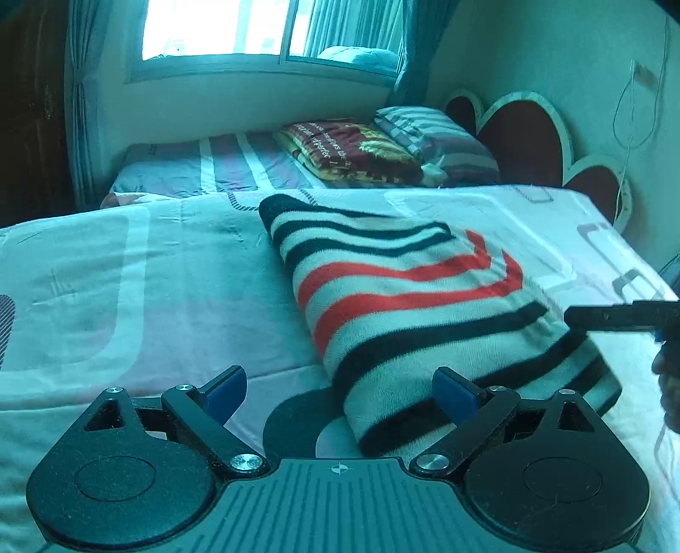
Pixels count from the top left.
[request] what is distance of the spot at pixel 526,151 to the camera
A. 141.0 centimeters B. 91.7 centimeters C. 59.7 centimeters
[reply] A
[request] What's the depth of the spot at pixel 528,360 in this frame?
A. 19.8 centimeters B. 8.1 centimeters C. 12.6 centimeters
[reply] A
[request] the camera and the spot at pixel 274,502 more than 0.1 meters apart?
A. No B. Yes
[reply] A
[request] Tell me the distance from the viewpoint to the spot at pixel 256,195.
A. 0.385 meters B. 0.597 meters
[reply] A
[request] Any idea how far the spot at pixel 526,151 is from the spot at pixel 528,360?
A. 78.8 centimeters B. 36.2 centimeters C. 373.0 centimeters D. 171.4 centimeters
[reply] D
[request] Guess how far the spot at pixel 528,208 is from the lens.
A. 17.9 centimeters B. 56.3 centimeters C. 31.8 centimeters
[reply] B
